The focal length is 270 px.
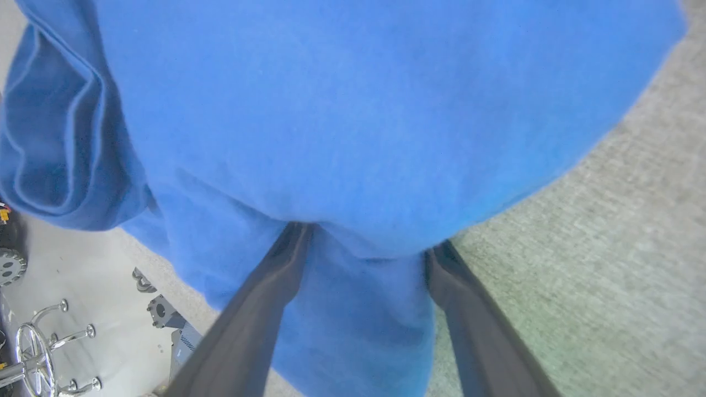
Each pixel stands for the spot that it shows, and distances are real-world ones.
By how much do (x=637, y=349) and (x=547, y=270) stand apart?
32 millimetres

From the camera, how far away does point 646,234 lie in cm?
6.9

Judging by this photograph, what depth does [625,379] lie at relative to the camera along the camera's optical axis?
7.4 cm

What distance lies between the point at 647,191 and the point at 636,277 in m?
0.023

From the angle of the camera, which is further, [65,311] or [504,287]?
[65,311]

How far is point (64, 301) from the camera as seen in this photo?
4.436 ft

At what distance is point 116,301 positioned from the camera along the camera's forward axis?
3.708ft

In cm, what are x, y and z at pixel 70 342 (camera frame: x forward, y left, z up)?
(133.8, 149.3, -76.8)

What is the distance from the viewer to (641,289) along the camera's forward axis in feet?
0.230

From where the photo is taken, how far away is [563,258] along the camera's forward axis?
0.251 feet

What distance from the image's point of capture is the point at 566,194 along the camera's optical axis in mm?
74

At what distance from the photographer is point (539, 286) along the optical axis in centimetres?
8.0

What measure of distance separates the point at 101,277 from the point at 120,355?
35.5 cm

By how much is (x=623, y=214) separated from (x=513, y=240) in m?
0.028

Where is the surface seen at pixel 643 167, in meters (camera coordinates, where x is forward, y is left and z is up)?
(0.068, -0.076, 0.008)

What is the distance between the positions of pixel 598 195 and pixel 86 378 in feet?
6.811

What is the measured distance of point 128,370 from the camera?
110.7 centimetres

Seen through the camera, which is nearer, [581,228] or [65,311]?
[581,228]

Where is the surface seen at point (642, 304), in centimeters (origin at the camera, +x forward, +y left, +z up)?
(7.0, -7.9, -2.9)
